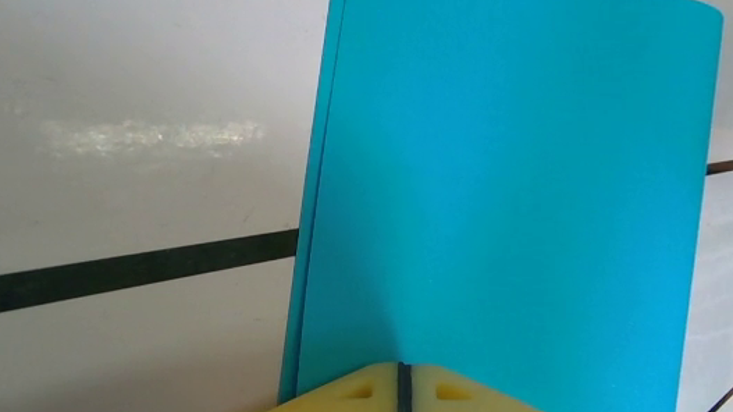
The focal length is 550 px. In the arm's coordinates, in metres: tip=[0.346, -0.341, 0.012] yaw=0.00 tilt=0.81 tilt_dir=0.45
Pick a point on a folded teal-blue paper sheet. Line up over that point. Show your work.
Folded teal-blue paper sheet: pixel (511, 202)
Spot straight below the gripper: (390, 384)
Error right in the image ≈ 0.027 m
Error up in the image ≈ 0.030 m
Image right, in the arm's axes = (cos(yaw), sin(yaw)) = (cos(0.00), sin(0.00)) = (1.000, 0.000)
Image up, in the arm's axes = (-sin(yaw), cos(yaw)) = (0.000, 1.000)
Move = error right × image right + error up × image up = 0.027 × (1.000, 0.000) + 0.030 × (0.000, 1.000) = (0.027, 0.030) m
Target = tip + move = (0.346, -0.341) + (0.027, 0.030) = (0.373, -0.311) m
Distance to move = √(0.027² + 0.030²) = 0.040 m
Already lined up (within 0.02 m)? 0.040 ≥ 0.02, so no
